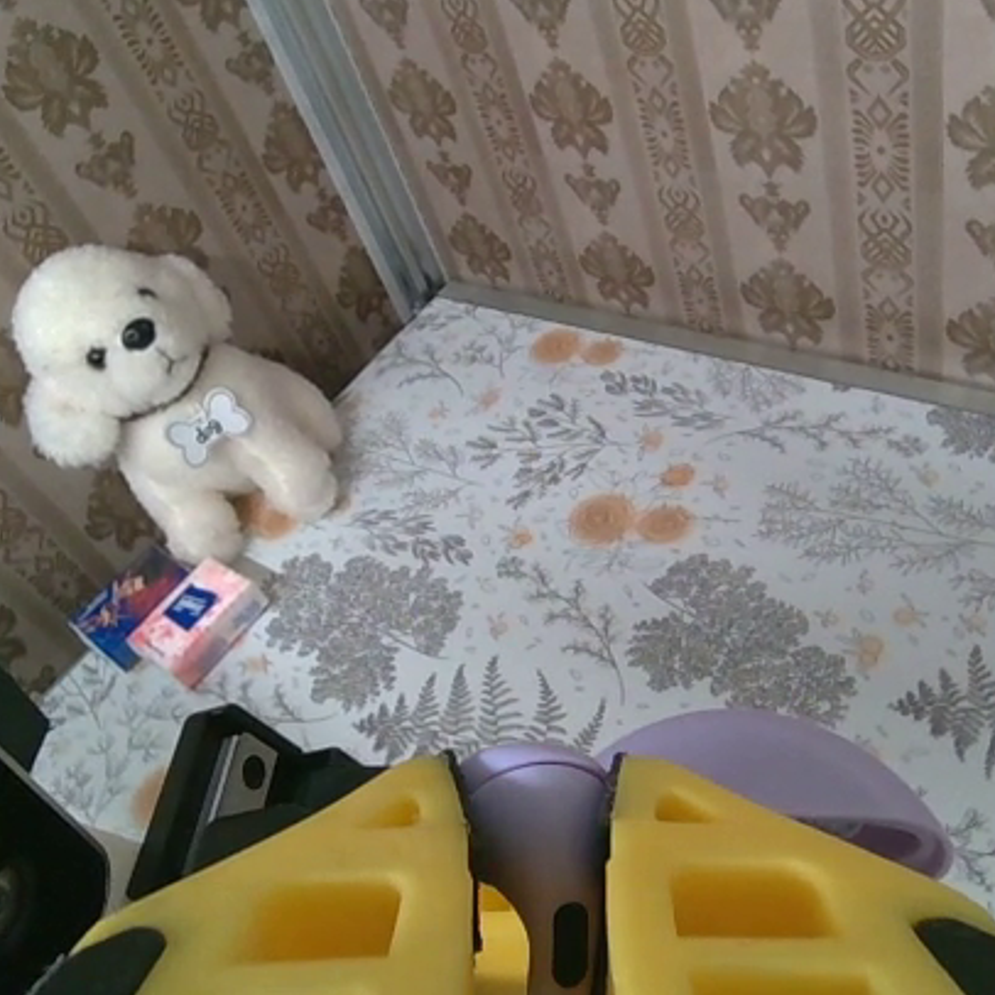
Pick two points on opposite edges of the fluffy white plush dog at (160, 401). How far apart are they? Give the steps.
Actual size ≈ 19.7 cm
Edge pixels: (32, 273), (249, 490)
Size in the image = √((249 - 32)² + (490 - 273)²) = 307 px
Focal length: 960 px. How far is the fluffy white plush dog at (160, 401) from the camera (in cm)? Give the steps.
Distance from the camera = focal length · actual size / size in the image = 960 · 19.7 / 307 = 61.6 cm
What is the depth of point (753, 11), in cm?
51.8
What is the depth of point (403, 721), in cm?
53.7
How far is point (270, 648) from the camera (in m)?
0.604
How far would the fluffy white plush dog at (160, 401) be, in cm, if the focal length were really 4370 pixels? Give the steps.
Distance from the camera = focal length · actual size / size in the image = 4370 · 19.7 / 307 = 280.4 cm
